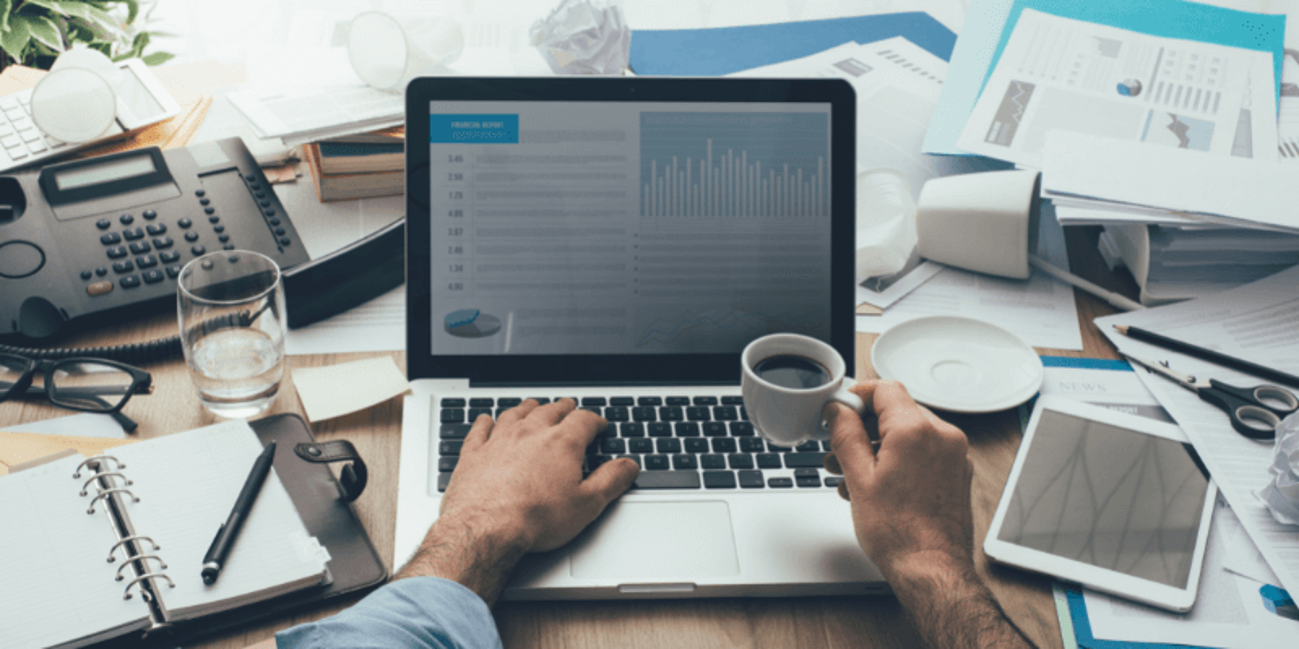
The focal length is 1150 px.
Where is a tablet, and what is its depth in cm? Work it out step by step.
Position in the image: (1106, 505)
Opposite edges: (1015, 461), (1204, 550)
Span in pixels = sqrt((1204 - 1015)**2 + (550 - 461)**2) = 209 px
Actual span ~ 12.9 cm
Distance from the camera = focal length * actual span / span in pixels = 1150 * 12.9 / 209 = 71.0 cm
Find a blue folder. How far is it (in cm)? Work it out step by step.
Position in the image: (775, 44)
Opposite edges: (632, 57), (950, 31)
Span in pixels = sqrt((950 - 632)**2 + (57 - 31)**2) = 319 px
Actual span ~ 33.9 cm
Distance from the camera = focal length * actual span / span in pixels = 1150 * 33.9 / 319 = 122.2 cm
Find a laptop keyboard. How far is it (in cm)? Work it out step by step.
Position in the image: (663, 442)
Opposite edges: (439, 419), (838, 477)
Span in pixels = sqrt((838 - 439)**2 + (477 - 419)**2) = 403 px
Actual span ~ 26.1 cm
Distance from the camera = focal length * actual span / span in pixels = 1150 * 26.1 / 403 = 74.5 cm
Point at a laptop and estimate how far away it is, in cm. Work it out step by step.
Position in the image: (635, 312)
Opposite edges: (552, 78), (733, 594)
Span in pixels = sqrt((733 - 552)**2 + (594 - 78)**2) = 547 px
Actual span ~ 36.6 cm
Distance from the camera = focal length * actual span / span in pixels = 1150 * 36.6 / 547 = 76.9 cm
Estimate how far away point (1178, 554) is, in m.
0.684
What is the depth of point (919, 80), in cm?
118.0
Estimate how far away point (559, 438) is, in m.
0.715
